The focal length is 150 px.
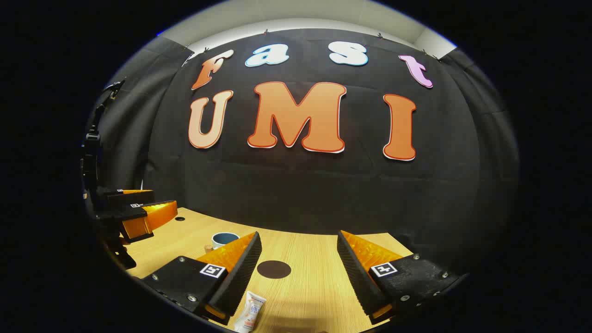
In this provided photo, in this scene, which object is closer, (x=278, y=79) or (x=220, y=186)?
(x=278, y=79)

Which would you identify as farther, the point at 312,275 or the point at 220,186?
the point at 220,186

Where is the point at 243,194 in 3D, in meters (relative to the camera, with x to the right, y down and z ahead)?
(-0.229, 0.067, 0.671)

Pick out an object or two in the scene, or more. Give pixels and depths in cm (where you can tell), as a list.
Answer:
- cup (225, 238)
- white toothpaste tube (250, 311)
- dark round coaster (274, 268): 36.1 cm

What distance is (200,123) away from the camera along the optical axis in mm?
658

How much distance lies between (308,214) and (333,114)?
1.566ft

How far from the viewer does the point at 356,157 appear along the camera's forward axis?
0.545 metres

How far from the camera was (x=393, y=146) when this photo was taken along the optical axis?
0.498 m

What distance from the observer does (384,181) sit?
0.539 m

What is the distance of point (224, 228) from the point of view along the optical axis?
1.974 ft

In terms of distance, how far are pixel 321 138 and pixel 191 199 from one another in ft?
2.609

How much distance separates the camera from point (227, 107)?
0.613 m

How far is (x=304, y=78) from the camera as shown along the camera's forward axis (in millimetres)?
518

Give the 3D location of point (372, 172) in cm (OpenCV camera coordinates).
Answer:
(31.0, -3.9, 54.2)

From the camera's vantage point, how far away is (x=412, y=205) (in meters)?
0.524

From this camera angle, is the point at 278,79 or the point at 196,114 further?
the point at 196,114

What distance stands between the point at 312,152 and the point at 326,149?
0.055m

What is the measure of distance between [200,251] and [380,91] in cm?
94.9
